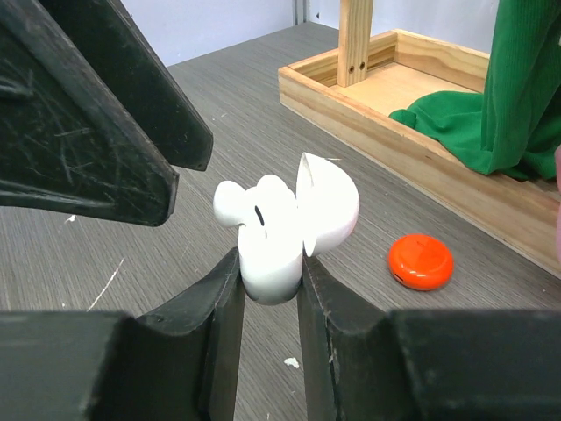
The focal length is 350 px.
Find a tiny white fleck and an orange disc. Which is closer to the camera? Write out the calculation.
Tiny white fleck: at (291, 361), depth ≈ 23.9 cm
Orange disc: at (419, 260), depth ≈ 26.7 cm
Compare the depths: 23.9 < 26.7
Closer: tiny white fleck
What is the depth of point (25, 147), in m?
0.07
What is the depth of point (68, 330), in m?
0.03
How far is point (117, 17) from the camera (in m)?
0.10
